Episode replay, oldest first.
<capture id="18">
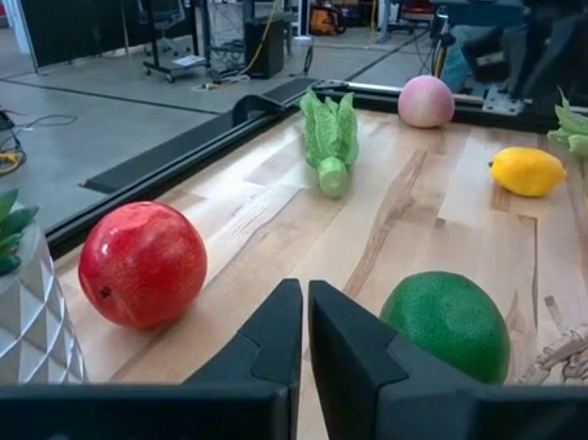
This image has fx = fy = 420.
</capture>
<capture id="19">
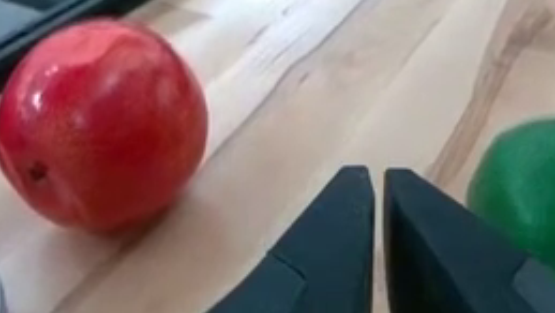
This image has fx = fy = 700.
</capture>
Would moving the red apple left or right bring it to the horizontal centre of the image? Right
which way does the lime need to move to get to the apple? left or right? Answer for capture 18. Left
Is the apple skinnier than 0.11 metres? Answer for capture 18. Yep
